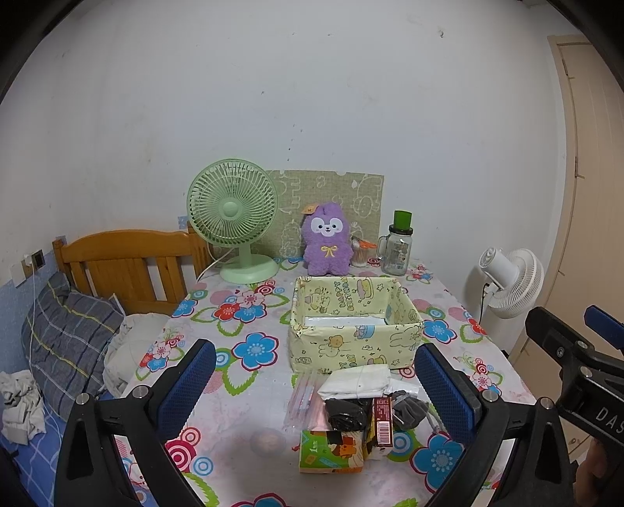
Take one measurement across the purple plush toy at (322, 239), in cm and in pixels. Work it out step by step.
True size ~ 12.8 cm
Edge pixels: (305, 241), (350, 237)
Size in pixels = sqrt((350 - 305)**2 + (241 - 237)**2) = 45 px
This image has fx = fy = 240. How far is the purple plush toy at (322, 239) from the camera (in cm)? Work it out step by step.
Distance from the camera = focal length * true size / size in pixels = 240 * 12.8 / 45 = 68.3 cm
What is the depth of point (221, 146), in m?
0.63
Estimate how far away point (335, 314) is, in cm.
47.2
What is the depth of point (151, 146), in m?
0.59
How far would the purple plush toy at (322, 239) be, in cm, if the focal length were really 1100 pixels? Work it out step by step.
Distance from the camera = focal length * true size / size in pixels = 1100 * 12.8 / 45 = 312.9 cm
